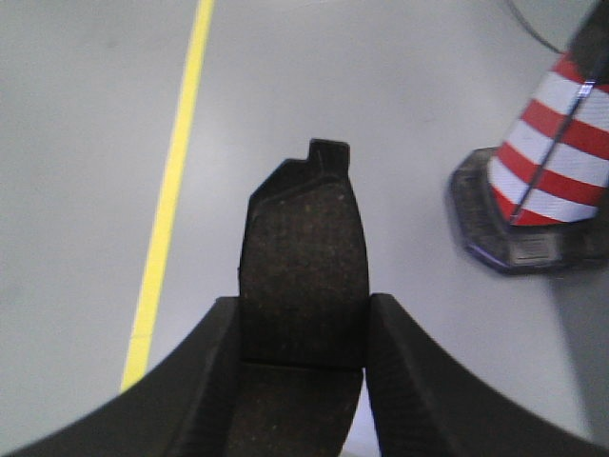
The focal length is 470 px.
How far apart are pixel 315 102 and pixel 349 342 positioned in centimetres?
141.6

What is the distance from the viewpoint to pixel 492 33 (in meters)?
1.555

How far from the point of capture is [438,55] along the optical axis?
5.020 feet

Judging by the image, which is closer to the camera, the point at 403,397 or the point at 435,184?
the point at 403,397

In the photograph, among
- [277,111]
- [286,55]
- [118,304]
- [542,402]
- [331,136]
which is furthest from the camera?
[286,55]

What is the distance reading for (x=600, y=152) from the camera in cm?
88.2

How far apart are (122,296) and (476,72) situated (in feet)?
3.979

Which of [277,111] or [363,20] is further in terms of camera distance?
[363,20]

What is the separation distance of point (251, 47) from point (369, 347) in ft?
5.523

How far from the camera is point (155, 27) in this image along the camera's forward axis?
5.867 feet

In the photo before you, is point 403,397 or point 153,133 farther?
point 153,133

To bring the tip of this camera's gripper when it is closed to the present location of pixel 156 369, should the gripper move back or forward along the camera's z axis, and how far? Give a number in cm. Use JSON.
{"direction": "back", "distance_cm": 3.8}

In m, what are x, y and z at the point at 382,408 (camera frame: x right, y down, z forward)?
(0.017, 0.042, 0.103)

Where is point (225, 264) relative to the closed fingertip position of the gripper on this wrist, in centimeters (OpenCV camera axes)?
(-19.9, 9.8, 108.5)

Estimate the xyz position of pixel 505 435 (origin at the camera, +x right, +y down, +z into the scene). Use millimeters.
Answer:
(28, 30, 65)

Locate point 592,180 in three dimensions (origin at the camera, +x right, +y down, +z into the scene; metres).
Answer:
(0.573, -0.067, 0.940)

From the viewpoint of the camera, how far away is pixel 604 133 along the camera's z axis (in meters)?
0.846

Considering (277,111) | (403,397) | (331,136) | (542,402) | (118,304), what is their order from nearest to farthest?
(403,397) < (542,402) < (118,304) < (331,136) < (277,111)

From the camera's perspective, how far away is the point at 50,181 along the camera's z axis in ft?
4.689

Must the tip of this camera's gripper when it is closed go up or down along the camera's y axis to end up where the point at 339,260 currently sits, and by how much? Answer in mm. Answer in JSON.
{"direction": "up", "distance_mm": 19}

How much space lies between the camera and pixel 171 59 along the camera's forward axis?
1.673 metres

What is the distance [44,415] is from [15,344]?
0.207 m

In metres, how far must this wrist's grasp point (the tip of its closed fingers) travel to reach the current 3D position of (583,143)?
0.917

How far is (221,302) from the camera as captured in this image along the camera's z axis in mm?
111

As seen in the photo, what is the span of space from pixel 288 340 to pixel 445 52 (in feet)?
5.215

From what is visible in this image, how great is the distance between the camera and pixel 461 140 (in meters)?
1.328

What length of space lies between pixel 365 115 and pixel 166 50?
30.98 inches
